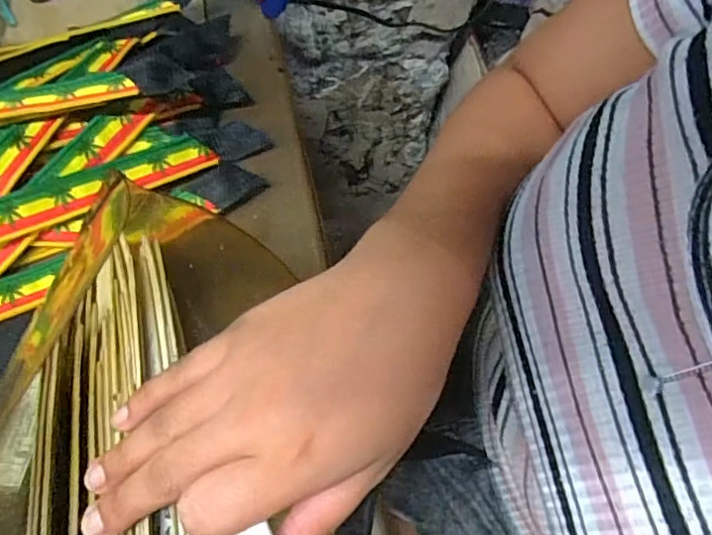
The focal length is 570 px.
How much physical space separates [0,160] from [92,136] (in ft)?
0.187

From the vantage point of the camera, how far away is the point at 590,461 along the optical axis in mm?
208

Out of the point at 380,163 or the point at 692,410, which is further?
the point at 380,163

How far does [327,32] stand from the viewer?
54.7 centimetres

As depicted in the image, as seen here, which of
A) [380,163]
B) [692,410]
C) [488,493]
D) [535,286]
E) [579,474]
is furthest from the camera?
[380,163]

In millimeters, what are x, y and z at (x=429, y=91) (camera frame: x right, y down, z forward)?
(86, -208, 671)

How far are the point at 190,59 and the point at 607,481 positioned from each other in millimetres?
354

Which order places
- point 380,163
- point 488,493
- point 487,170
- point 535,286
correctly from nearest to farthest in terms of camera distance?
1. point 535,286
2. point 487,170
3. point 488,493
4. point 380,163

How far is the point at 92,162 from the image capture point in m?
0.349

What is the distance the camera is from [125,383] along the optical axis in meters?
0.249

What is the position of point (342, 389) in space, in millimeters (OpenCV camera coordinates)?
(-5, 41, 196)

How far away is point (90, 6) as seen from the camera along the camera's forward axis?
17.40 inches

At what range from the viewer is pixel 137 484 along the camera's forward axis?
0.208 m

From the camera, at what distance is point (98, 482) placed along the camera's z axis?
223mm

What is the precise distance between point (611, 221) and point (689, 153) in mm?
32

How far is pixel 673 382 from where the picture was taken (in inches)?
7.45

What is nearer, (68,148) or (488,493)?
(68,148)

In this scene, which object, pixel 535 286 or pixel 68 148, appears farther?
pixel 68 148

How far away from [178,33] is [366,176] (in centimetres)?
43.4

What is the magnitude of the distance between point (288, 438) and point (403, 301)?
6.2 centimetres

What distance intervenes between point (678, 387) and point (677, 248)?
43 mm

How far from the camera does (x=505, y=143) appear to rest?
11.76 inches

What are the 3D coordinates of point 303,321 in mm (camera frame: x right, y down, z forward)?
(-20, 19, 209)
